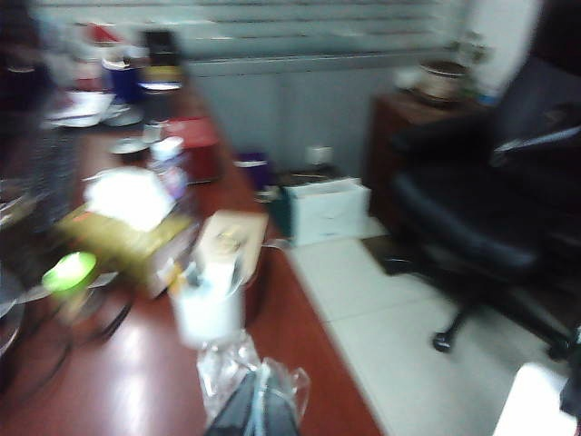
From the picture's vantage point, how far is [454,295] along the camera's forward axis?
1.703 m

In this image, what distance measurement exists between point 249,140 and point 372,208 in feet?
2.328

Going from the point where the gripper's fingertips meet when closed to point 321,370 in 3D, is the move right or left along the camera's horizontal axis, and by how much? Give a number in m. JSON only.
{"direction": "right", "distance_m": 0.041}

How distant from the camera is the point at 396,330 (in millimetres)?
1547

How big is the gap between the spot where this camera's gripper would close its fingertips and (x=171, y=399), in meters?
0.477

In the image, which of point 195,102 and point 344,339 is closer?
point 195,102

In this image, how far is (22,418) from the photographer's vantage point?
482 millimetres

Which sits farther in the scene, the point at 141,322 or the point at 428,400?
the point at 428,400

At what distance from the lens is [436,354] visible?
57.60 inches

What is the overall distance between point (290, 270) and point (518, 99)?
3.952 feet

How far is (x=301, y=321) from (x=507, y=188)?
1141 millimetres

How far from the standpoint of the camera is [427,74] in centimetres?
177.3

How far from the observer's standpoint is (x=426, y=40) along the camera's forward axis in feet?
6.125

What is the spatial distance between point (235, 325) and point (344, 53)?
1511 mm

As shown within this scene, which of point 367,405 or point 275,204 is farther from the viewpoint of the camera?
point 275,204

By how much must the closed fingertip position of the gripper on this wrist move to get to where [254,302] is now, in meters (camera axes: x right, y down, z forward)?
(-0.054, 0.083, 0.504)

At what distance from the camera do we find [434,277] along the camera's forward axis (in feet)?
5.761

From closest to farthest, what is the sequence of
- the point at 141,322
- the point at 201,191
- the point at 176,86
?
1. the point at 141,322
2. the point at 201,191
3. the point at 176,86

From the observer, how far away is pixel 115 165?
0.979 meters

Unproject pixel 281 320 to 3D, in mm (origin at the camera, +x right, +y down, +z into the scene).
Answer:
(-25, 152, 620)

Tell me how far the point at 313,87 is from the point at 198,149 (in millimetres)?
1036

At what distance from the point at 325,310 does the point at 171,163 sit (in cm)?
107.7

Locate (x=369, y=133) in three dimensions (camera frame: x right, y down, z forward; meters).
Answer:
(0.344, -0.413, 1.979)

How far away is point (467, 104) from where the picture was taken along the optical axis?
5.859 ft

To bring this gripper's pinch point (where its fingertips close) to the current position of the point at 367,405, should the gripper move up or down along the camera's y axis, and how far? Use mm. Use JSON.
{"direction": "down", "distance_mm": 194}

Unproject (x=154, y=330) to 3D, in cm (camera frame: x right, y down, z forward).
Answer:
(-20.6, 16.0, 59.5)

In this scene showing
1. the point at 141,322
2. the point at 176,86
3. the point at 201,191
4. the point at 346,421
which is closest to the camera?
the point at 346,421
